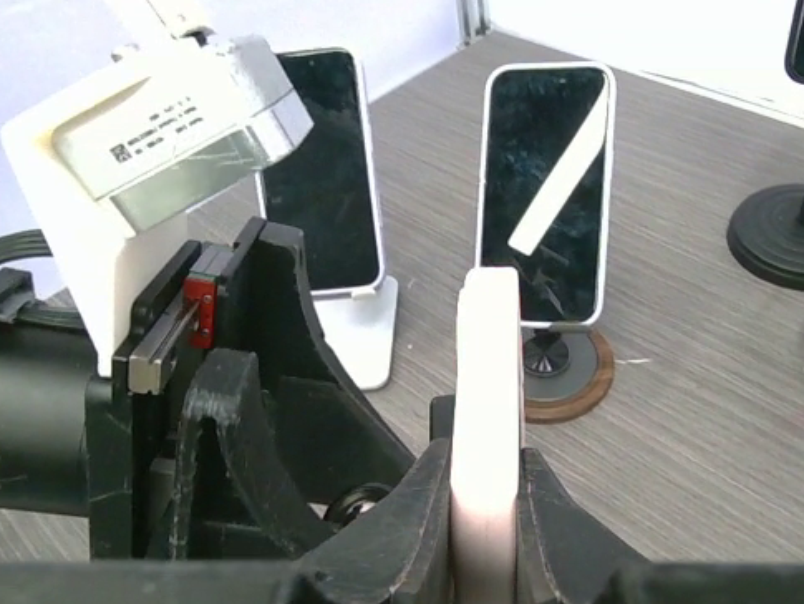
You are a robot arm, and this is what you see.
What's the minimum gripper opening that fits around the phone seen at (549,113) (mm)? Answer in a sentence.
Width-wise, the phone seen at (549,113) comes in at 75 millimetres.
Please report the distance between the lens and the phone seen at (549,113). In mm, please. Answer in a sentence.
The range from the camera to the phone seen at (549,113) is 368 millimetres.
